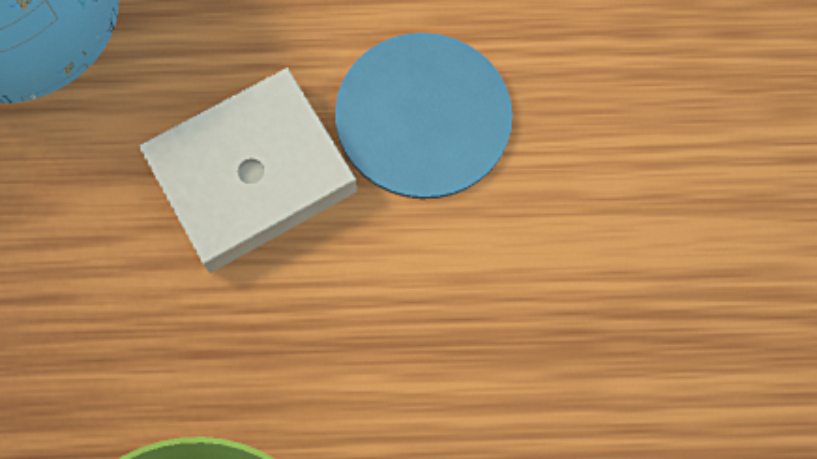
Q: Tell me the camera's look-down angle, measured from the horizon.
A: 74°
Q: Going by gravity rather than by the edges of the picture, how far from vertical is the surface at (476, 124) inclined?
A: 90°
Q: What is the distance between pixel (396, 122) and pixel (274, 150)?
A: 0.06m
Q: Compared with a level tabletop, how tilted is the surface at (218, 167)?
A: 0°
